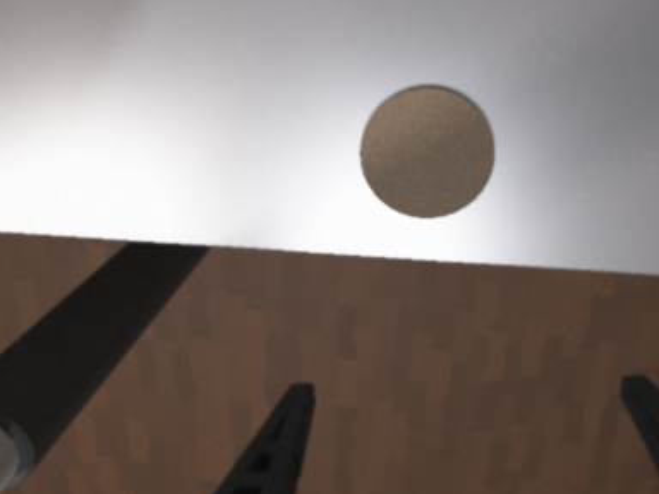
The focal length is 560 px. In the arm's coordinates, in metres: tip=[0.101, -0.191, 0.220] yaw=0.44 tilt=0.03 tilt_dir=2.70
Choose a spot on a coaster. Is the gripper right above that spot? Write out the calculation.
Coaster: pixel (426, 153)
Going straight down, the gripper lands at: (434, 130)
Gap right in the picture ≈ -0.005 m
Gap up in the picture ≈ -0.016 m
Picture right, in the arm's axes = (cos(yaw), sin(yaw)) = (cos(0.44), sin(0.44)) = (0.905, 0.426)
Picture up, in the arm's axes = (-sin(yaw), cos(yaw)) = (-0.426, 0.905)
Move = gap right × picture right + gap up × picture up = -0.005 × (0.905, 0.426) + (-0.016) × (-0.426, 0.905) = (0.002, -0.017) m
Target = tip + move = (0.101, -0.191) + (0.002, -0.017) = (0.103, -0.208) m
Distance to move = √(0.002² + (-0.017)²) = 0.017 m
Lined up (within 0.02 m)? 0.017 < 0.02, so yes
